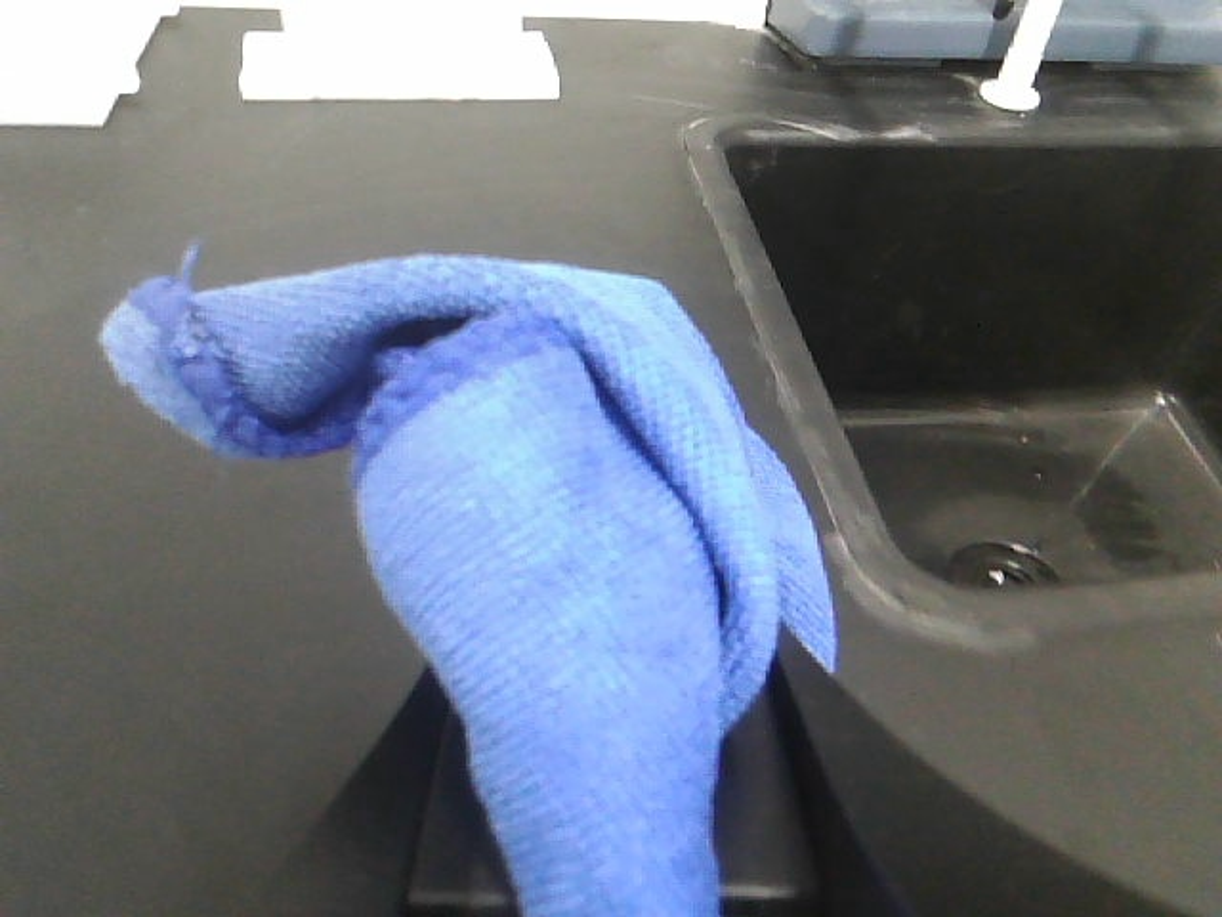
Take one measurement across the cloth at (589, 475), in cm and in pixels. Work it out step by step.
Physical size ≈ 4.5 cm
Opposite edges: (401, 619), (722, 375)
Apparent size = √((722 − 401)² + (619 − 375)²) = 403 px
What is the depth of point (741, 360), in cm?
49.1
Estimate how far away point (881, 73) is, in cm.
76.1
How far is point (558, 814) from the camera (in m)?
0.081
